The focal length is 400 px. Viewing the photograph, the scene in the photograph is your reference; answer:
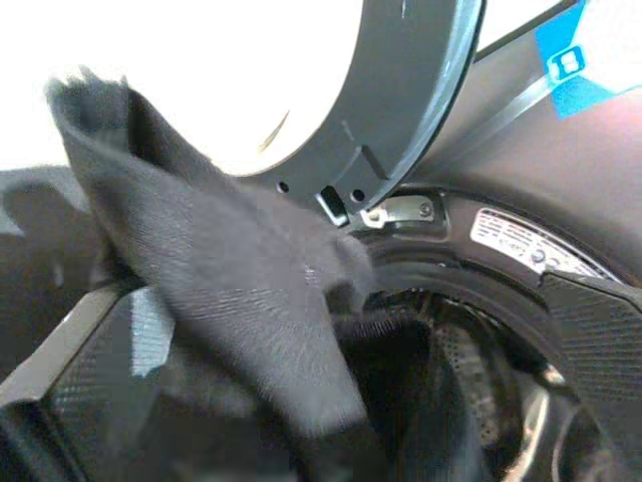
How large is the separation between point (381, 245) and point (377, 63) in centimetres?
14.1

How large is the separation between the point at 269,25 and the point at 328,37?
1.29 inches

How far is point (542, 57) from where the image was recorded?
0.22m

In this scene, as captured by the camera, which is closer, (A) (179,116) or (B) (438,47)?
(B) (438,47)

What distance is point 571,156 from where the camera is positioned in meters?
0.21

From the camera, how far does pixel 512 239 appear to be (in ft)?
0.77

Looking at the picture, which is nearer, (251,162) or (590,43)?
(590,43)

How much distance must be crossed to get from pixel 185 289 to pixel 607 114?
0.734 ft

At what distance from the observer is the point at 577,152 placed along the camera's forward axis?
0.21 meters

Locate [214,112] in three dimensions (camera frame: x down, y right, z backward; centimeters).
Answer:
(-8.6, -6.8, -25.5)

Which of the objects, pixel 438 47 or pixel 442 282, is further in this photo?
pixel 442 282

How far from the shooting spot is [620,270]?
7.62 inches

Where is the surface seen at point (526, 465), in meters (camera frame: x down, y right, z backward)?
(0.141, 0.132, -0.245)

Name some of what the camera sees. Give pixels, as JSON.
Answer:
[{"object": "black garment", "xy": [232, 282]}]

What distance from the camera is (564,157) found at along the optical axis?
0.21m

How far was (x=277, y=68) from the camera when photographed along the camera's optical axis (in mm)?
224

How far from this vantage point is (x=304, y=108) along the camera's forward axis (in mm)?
236

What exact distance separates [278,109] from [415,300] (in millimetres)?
166
